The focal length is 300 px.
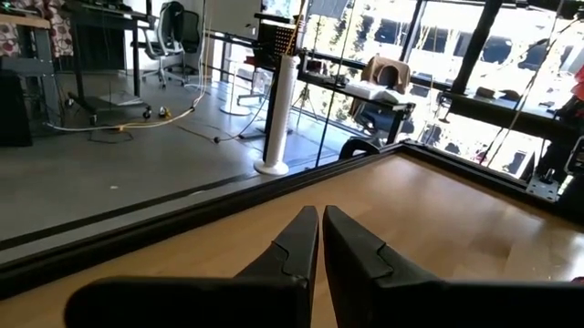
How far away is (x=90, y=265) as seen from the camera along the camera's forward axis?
264 millimetres

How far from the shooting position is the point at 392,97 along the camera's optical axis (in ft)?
6.824

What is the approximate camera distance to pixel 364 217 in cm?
43.7

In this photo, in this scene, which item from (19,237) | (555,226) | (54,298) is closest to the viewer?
(54,298)

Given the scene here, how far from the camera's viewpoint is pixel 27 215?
1.416m

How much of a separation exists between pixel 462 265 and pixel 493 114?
2.621 ft

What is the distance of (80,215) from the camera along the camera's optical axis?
4.885ft

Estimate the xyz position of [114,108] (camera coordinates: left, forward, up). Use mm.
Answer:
(1722, 2798, 556)

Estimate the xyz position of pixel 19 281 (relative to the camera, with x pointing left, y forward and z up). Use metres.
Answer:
(0.217, 0.230, -0.091)

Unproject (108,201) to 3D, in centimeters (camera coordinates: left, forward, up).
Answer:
(104.2, 163.5, -19.5)

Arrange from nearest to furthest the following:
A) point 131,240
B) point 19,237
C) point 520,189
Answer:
point 131,240 → point 520,189 → point 19,237

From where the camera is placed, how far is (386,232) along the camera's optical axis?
410mm

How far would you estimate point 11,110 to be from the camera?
1.897m

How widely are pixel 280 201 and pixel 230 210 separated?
0.082m

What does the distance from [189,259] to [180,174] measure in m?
1.923

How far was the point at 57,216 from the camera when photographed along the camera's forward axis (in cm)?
144.9

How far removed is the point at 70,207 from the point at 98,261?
5.292ft

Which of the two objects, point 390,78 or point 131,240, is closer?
point 131,240

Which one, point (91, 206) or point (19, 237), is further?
point (91, 206)

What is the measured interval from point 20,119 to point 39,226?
1039 mm

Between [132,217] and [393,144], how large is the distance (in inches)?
55.58

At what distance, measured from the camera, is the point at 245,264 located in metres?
0.306

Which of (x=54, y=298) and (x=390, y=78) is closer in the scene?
(x=54, y=298)
